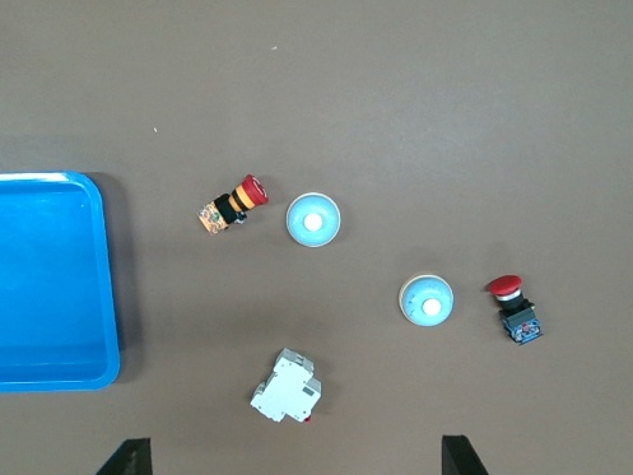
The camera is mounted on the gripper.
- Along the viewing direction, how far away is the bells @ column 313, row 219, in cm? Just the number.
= 55.3
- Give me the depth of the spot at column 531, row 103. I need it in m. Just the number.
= 0.566
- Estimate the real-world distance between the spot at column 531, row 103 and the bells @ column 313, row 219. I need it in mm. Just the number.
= 283
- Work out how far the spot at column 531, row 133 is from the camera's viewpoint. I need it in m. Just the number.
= 0.570
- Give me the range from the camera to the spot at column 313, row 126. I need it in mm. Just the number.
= 579
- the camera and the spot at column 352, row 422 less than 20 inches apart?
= no
